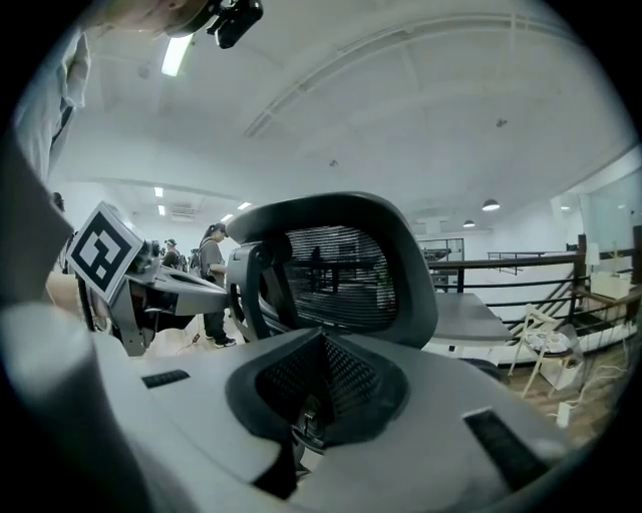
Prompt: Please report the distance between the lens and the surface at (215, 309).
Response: 157 mm

